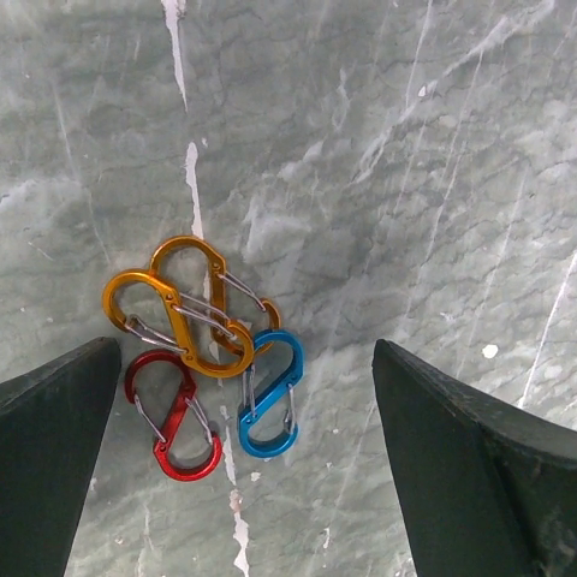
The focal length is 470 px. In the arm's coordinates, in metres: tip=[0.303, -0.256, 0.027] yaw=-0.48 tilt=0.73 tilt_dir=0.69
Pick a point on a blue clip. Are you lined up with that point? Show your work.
Blue clip: at (269, 396)
Spot straight below the gripper: (257, 341)
Gap right in the image ≈ 0.005 m
Gap up in the image ≈ -0.022 m
Image right, in the arm's axes = (cos(yaw), sin(yaw)) = (cos(-0.48), sin(-0.48)) = (0.887, -0.462)
Image up, in the arm's axes = (-sin(yaw), cos(yaw)) = (0.462, 0.887)
Move = gap right × image right + gap up × image up = 0.005 × (0.887, -0.462) + (-0.022) × (0.462, 0.887) = (-0.006, -0.022) m
Goal = tip + move = (0.303, -0.256) + (-0.006, -0.022) = (0.297, -0.278) m
Distance to move = √((-0.006)² + (-0.022)²) = 0.023 m
Lined up (within 0.02 m)? 0.023 ≥ 0.02, so no
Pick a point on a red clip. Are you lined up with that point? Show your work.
Red clip: at (173, 414)
Spot straight below the gripper: (257, 341)
Gap right in the image ≈ -0.029 m
Gap up in the image ≈ -0.024 m
Image right, in the arm's axes = (cos(yaw), sin(yaw)) = (cos(-0.48), sin(-0.48)) = (0.887, -0.462)
Image up, in the arm's axes = (-sin(yaw), cos(yaw)) = (0.462, 0.887)
Move = gap right × image right + gap up × image up = -0.029 × (0.887, -0.462) + (-0.024) × (0.462, 0.887) = (-0.037, -0.008) m
Goal = tip + move = (0.303, -0.256) + (-0.037, -0.008) = (0.266, -0.264) m
Distance to move = √((-0.037)² + (-0.008)²) = 0.038 m
Lined up (within 0.02 m)? 0.038 ≥ 0.02, so no
